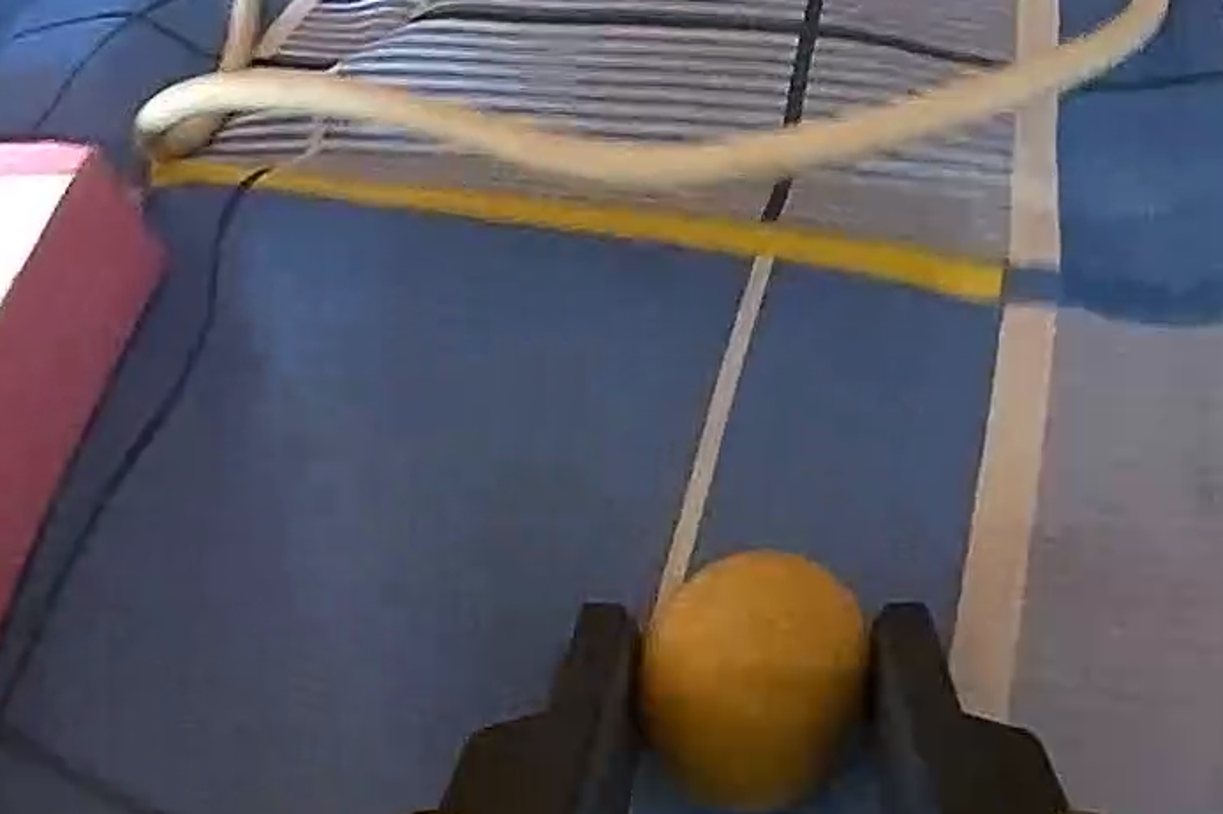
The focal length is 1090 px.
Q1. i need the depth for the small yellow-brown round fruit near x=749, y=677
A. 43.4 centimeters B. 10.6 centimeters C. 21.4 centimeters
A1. B. 10.6 centimeters

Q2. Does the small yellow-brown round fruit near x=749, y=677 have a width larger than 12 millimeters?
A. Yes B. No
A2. A. Yes

